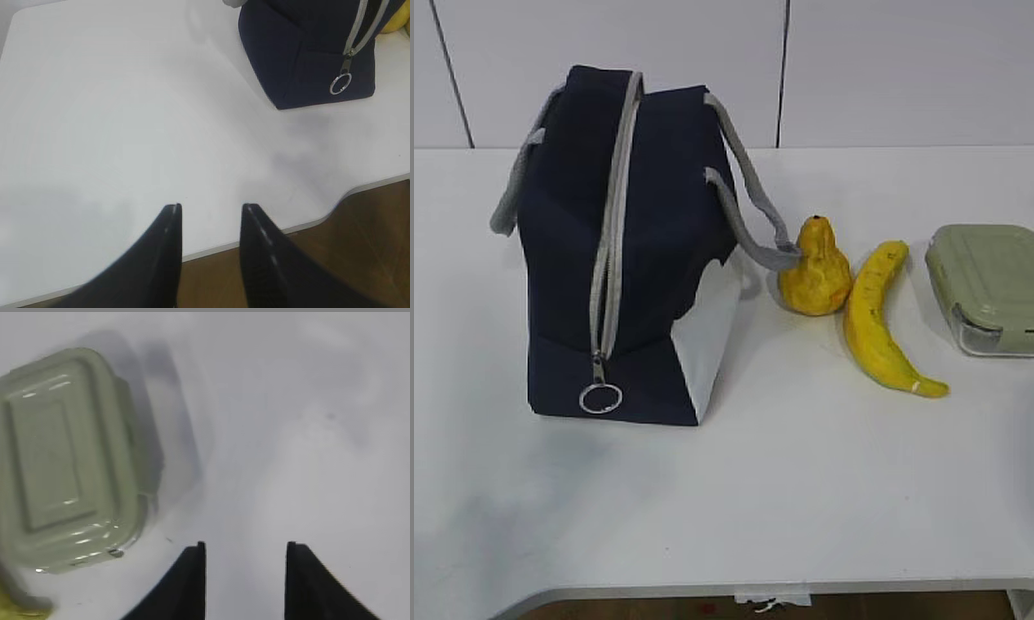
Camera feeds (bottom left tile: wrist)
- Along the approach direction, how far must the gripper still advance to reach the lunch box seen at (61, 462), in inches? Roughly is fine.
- 6 in
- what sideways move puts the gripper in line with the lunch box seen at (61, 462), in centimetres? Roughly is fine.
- left: 12 cm
